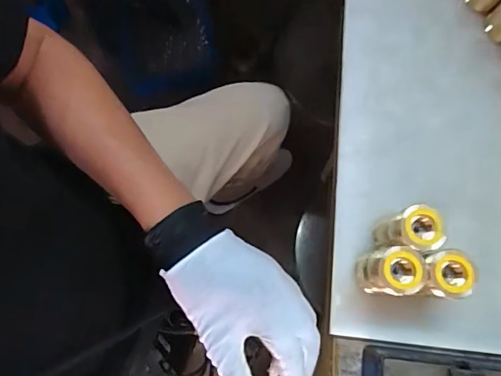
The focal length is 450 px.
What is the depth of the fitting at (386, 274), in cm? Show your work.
Opposite edges: (355, 271), (426, 271)
Real span ~ 6.5 cm
Span in the image = 426 - 355 = 71 px
Depth = focal length * real span / span in the image = 450 * 6.5 / 71 = 41.2 cm
